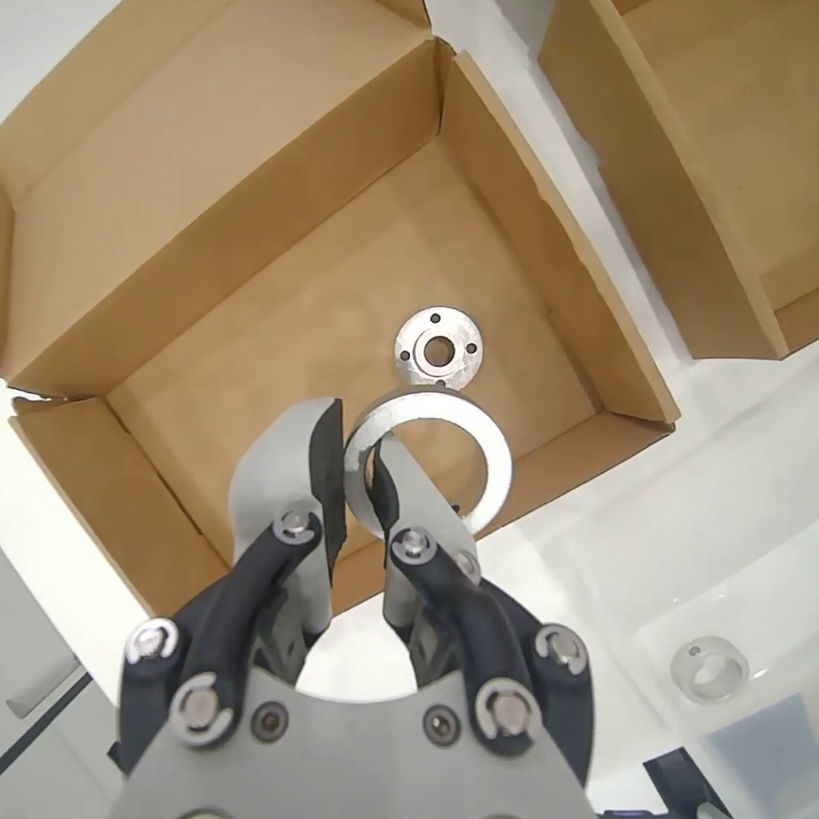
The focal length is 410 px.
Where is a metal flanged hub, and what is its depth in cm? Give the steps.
Pixel: (438, 346)
Opposite edges: (396, 342), (483, 351)
Span in pixels = sqrt((483 - 396)**2 + (351 - 342)**2) = 87 px
Physical span ~ 5.5 cm
Depth = focal length * physical span / span in pixels = 410 * 5.5 / 87 = 25.9 cm
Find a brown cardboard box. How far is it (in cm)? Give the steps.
Pixel: (204, 229)
Opposite edges: (29, 445), (521, 136)
Span in pixels = sqrt((521 - 29)**2 + (445 - 136)**2) = 581 px
Physical span ~ 31.8 cm
Depth = focal length * physical span / span in pixels = 410 * 31.8 / 581 = 22.4 cm
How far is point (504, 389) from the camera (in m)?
0.260
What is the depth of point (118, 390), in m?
0.296
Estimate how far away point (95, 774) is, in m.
0.542
